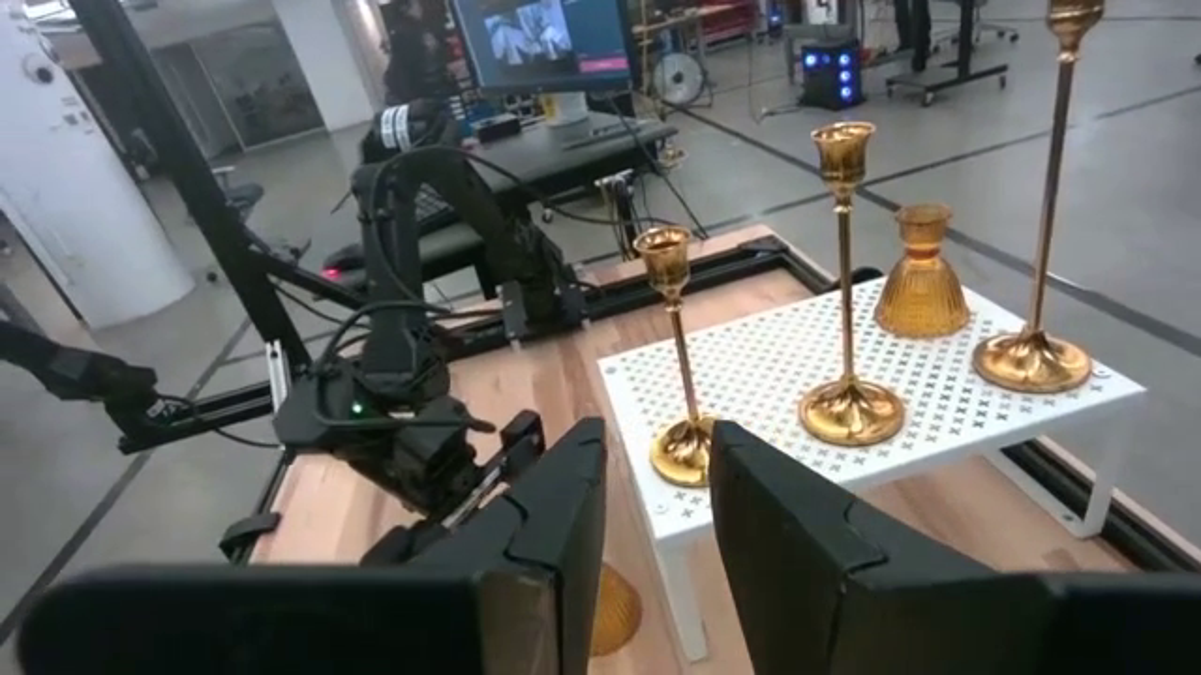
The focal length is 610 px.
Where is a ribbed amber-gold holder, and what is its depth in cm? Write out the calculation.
Pixel: (924, 306)
Edges: (922, 205), (922, 336)
Span in pixels = 336 − 205 = 131 px
Physical span ≈ 10.2 cm
Depth = focal length × physical span / span in pixels = 610 × 10.2 / 131 = 47.5 cm
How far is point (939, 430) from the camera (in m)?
0.388
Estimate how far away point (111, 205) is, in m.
3.760
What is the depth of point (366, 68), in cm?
564.0
